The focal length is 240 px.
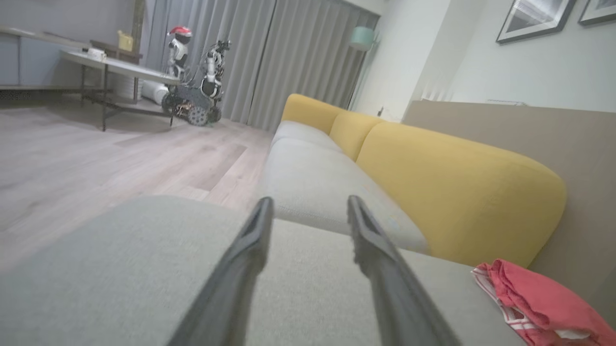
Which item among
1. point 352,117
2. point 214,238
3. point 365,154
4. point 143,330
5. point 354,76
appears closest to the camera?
point 143,330

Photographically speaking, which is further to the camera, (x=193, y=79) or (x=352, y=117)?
(x=193, y=79)

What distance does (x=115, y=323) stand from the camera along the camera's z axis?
8.56 inches

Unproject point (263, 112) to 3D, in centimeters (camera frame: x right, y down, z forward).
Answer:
(-66.4, -108.8, 359.6)

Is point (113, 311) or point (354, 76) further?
point (354, 76)

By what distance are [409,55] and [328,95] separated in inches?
65.62

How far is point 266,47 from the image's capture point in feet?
10.856

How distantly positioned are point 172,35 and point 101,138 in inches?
86.81

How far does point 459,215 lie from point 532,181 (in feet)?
0.701

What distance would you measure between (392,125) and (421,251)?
36.01 inches

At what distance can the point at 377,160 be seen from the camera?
1.397 m

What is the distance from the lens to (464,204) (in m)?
0.721

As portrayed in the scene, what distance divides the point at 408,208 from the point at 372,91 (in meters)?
2.153

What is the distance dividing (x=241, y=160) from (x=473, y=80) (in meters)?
1.825

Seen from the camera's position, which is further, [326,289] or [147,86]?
[147,86]

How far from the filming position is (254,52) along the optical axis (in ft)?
10.875

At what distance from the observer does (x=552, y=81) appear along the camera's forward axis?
107.7cm

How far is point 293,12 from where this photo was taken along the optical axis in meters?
3.197

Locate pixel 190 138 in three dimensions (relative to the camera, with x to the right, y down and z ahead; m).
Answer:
(-1.034, -0.406, 2.079)

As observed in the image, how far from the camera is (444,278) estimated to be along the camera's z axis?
1.526 ft

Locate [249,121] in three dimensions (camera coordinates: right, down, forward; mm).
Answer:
(-897, -961, 3616)

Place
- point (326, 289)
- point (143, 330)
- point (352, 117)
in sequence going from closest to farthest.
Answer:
point (143, 330) → point (326, 289) → point (352, 117)

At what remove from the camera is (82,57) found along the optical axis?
1.437 metres
